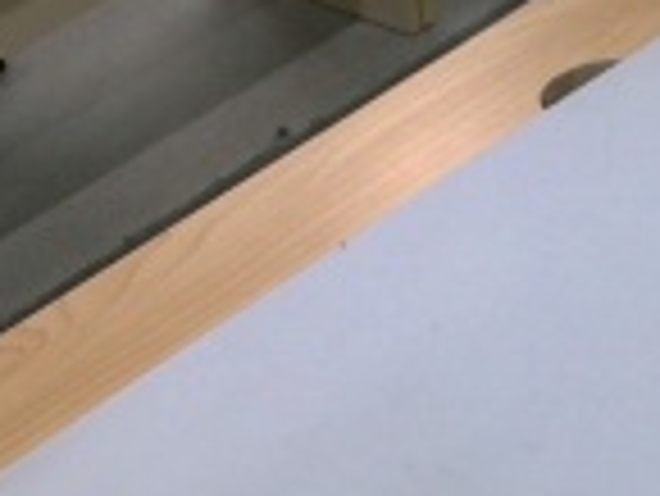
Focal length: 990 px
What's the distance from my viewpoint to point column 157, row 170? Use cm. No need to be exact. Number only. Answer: 167
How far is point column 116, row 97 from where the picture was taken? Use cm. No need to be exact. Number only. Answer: 189
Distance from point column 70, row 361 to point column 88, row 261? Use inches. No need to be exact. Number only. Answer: 46
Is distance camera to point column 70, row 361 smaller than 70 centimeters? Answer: Yes.
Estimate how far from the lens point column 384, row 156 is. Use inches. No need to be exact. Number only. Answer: 18
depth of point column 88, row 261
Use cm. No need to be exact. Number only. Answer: 152
